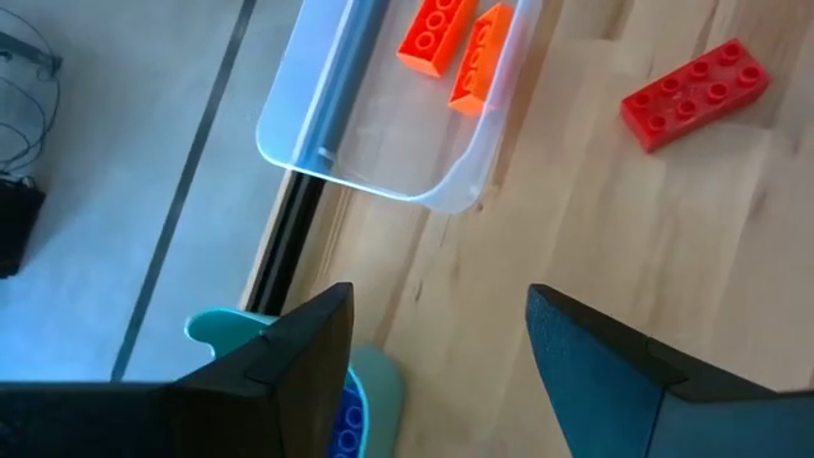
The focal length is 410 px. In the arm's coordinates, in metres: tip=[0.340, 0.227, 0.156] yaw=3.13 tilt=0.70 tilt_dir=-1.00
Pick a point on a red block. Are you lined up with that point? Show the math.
Red block: pixel (719, 83)
Going straight down, the gripper lands at: (539, 314)
Error right in the image ≈ 0.106 m
Error up in the image ≈ 0.119 m
Image right, in the arm's axes = (cos(yaw), sin(yaw)) = (cos(3.13), sin(3.13)) = (-1.000, 0.012)
Image up, in the arm's axes = (-sin(yaw), cos(yaw)) = (-0.012, -1.000)
Move = error right × image right + error up × image up = 0.106 × (-1.000, 0.012) + 0.119 × (-0.012, -1.000) = (-0.107, -0.118) m
Goal = tip + move = (0.340, 0.227) + (-0.107, -0.118) = (0.233, 0.109) m
Distance to move = √((-0.107)² + (-0.118)²) = 0.159 m
Lined up (within 0.02 m)? 0.159 ≥ 0.02, so no
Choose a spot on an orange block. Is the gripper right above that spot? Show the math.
Orange block: pixel (434, 37)
Going straight down, the gripper lands at: (539, 314)
Error right in the image ≈ -0.053 m
Error up in the image ≈ 0.192 m
Image right, in the arm's axes = (cos(yaw), sin(yaw)) = (cos(3.13), sin(3.13)) = (-1.000, 0.012)
Image up, in the arm's axes = (-sin(yaw), cos(yaw)) = (-0.012, -1.000)
Move = error right × image right + error up × image up = -0.053 × (-1.000, 0.012) + 0.192 × (-0.012, -1.000) = (0.051, -0.193) m
Goal = tip + move = (0.340, 0.227) + (0.051, -0.193) = (0.391, 0.034) m
Distance to move = √(0.051² + (-0.193)²) = 0.200 m
Lined up (within 0.02 m)? 0.200 ≥ 0.02, so no
